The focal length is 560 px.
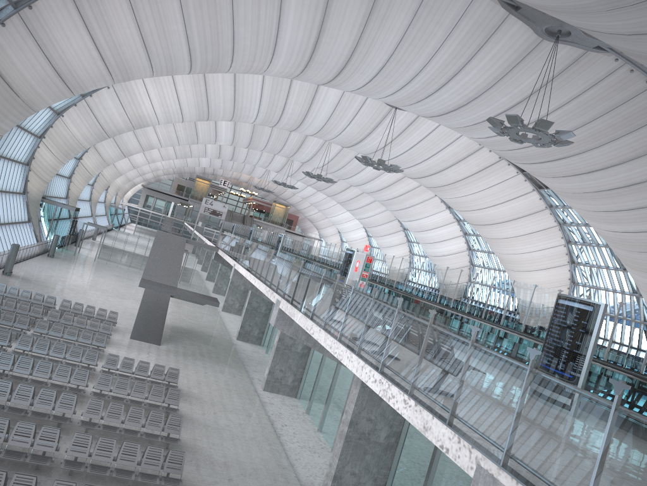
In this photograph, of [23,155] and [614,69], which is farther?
[23,155]

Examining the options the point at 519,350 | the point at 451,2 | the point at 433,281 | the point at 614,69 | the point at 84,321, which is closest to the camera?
the point at 519,350

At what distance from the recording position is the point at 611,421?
3.90m

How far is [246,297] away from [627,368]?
3522 cm

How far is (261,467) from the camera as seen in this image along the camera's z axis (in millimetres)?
15984

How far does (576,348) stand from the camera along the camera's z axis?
30.0ft

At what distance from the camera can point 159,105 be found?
1739 inches

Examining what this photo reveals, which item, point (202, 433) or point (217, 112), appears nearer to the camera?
point (202, 433)

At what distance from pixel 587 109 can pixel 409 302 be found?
27594mm

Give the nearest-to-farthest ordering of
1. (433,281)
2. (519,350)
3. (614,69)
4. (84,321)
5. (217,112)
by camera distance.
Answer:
1. (519,350)
2. (433,281)
3. (84,321)
4. (614,69)
5. (217,112)

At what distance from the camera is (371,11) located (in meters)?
26.2

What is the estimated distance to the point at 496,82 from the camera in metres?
29.8

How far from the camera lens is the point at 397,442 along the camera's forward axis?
15299 mm

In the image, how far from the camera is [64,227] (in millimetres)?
49131

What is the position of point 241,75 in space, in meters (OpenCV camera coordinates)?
(-6.19, -12.65, 42.41)

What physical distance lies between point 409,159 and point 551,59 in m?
23.5

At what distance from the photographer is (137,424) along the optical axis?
15.1m

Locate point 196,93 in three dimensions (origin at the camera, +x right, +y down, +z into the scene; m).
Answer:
(-9.92, -11.64, 43.65)

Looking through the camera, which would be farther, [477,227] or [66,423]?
[477,227]

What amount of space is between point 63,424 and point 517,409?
13.7 m

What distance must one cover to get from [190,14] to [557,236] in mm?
39438

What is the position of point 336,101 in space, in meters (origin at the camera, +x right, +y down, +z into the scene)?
(1.04, -11.32, 44.90)

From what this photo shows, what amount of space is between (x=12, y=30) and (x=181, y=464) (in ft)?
65.8
